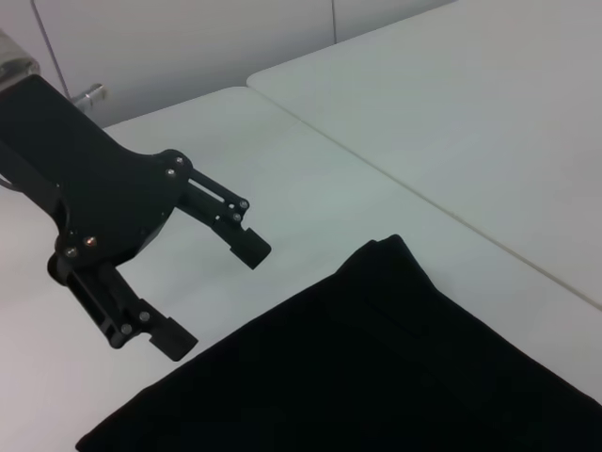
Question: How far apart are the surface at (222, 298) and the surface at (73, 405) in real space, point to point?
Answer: About 12.6 cm apart.

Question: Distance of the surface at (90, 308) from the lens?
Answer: Looks like 28.2 cm.

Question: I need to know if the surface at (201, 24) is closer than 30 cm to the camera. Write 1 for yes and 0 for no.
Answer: 0

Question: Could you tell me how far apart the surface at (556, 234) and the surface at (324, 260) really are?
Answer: Around 18.8 cm.

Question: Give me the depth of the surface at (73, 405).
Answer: 37.9 cm, roughly.

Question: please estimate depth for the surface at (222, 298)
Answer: It's roughly 44.4 cm from the lens.

